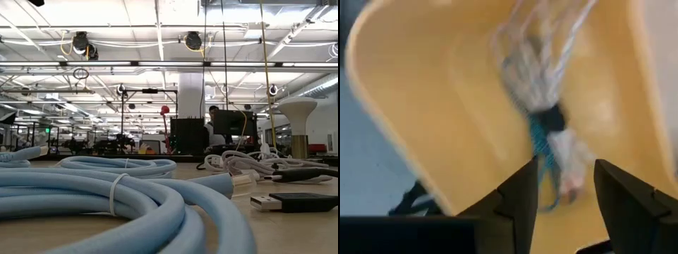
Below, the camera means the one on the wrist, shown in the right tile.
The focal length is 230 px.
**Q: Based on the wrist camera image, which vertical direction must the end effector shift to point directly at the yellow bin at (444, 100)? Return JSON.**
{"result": "up"}

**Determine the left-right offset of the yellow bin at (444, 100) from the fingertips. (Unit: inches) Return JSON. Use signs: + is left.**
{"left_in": 3.4}

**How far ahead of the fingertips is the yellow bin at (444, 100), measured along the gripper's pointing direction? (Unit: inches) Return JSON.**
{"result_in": 3.0}

